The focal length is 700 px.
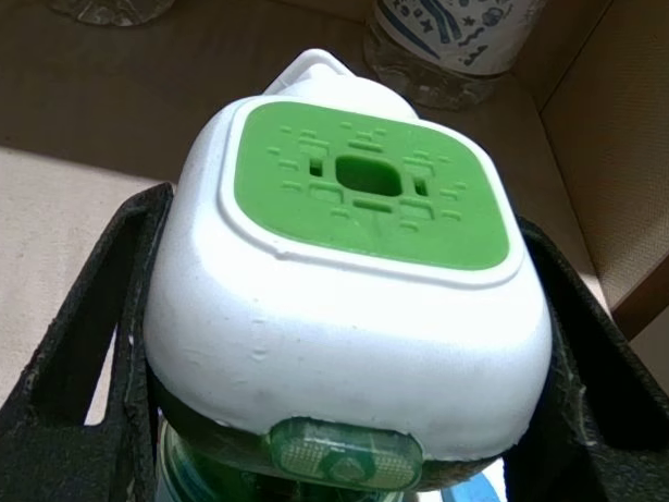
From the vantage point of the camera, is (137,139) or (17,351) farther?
(137,139)

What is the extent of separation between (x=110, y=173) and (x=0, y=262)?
5.0 centimetres

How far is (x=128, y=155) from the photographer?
9.23 inches

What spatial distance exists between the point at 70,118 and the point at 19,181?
0.037 m

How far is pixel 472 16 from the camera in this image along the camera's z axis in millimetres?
279

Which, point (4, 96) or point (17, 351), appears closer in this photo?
point (17, 351)

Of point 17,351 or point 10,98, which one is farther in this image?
point 10,98

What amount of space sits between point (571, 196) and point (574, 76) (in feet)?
0.195

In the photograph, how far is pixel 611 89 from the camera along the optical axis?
0.297m

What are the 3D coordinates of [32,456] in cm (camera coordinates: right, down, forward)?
(-3.1, 2.1, 7.0)

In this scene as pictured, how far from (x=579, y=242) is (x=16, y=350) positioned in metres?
0.210

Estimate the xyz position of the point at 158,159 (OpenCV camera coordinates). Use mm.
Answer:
(-61, -32, 237)

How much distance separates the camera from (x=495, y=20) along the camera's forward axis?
0.917 ft

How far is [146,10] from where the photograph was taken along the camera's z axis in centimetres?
28.0

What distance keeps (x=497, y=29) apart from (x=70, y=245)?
0.608 feet

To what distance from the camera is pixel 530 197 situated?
291 millimetres

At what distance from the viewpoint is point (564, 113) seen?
330 millimetres

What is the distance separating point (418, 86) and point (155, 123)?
11.6 cm

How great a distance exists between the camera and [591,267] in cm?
27.5

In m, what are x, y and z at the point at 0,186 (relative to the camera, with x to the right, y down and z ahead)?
(-0.104, -0.020, 0.210)

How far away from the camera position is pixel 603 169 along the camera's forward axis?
0.292 m
